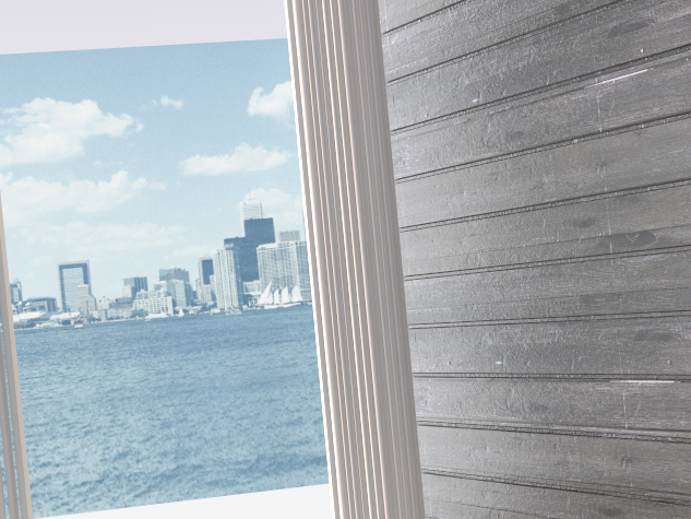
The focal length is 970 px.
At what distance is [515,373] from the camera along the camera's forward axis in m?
2.24

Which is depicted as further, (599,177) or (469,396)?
(469,396)

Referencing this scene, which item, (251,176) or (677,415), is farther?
(251,176)

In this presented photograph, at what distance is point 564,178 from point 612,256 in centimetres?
20

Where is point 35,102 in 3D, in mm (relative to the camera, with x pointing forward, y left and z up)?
(30843, 9827, 4970)

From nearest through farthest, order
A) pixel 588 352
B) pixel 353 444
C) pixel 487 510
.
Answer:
pixel 588 352, pixel 487 510, pixel 353 444

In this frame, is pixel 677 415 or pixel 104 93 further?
pixel 104 93

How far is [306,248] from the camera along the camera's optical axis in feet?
105

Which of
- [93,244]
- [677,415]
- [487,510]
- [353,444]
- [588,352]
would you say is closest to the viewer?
[677,415]

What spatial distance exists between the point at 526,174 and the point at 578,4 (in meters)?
0.37

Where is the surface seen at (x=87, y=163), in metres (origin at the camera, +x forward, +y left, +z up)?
(30.97, 8.22, 3.06)

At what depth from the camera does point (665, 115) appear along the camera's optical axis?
6.30 ft

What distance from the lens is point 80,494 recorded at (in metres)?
30.4

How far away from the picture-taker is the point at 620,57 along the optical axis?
1992 millimetres

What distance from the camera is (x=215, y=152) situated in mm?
31626

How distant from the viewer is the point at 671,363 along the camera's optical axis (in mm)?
1926

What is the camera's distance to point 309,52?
9.80 feet

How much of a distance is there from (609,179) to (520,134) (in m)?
0.26

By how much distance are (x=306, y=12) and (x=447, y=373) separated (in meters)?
1.24

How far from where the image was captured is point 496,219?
227cm

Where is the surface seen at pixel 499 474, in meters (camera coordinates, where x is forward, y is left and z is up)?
(2.30, -0.37, -0.51)

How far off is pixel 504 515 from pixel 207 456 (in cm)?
2975

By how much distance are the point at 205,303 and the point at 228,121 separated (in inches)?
234
